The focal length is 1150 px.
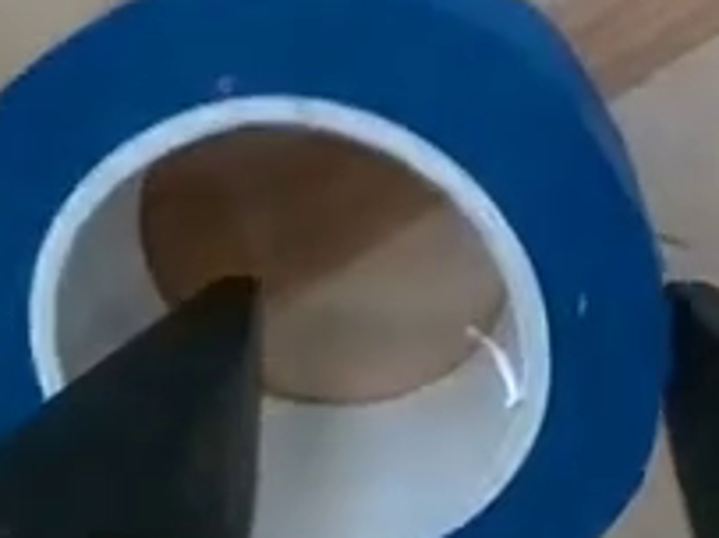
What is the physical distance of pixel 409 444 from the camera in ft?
0.36

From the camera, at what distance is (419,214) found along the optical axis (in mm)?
110

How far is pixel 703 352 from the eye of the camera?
9.5cm

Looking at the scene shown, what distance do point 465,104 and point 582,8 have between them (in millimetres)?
28

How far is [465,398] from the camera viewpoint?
11.2cm

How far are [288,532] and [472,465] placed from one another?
17mm

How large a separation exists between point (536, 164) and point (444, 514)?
0.107 ft

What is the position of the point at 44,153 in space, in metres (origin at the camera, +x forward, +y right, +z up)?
(0.084, -0.023, 0.009)

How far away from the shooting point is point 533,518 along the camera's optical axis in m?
0.09

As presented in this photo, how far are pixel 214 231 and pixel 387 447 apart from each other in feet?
0.09

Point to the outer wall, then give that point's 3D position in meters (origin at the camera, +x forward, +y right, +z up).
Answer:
(610, 274), at (0.083, 0.018, 0.000)

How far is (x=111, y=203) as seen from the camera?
9.0 cm

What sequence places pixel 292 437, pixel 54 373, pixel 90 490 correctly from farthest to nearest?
pixel 292 437 → pixel 54 373 → pixel 90 490

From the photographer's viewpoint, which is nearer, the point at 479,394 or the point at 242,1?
the point at 242,1

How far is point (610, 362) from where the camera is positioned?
8.7 cm

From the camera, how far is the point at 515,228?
8.2 cm

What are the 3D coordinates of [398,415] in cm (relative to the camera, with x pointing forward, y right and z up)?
(11.6, 0.4, -1.4)

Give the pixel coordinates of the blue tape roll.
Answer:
(278, 330)
